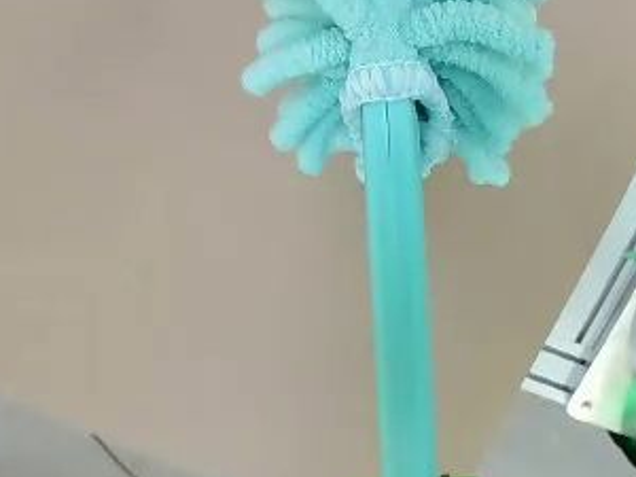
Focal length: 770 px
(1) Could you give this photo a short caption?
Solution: A turquoise duster with a fluffy head against a plain brownish surface.
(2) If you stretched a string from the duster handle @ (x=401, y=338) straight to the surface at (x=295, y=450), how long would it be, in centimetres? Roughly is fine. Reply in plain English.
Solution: It comes to 42cm.
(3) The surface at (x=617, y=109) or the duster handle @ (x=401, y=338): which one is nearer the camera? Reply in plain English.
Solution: The duster handle @ (x=401, y=338) is closest.
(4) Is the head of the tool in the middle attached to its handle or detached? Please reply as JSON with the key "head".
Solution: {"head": "attached"}
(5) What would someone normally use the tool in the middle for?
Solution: Dusting surfaces
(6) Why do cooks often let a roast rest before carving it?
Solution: So it keeps its juices
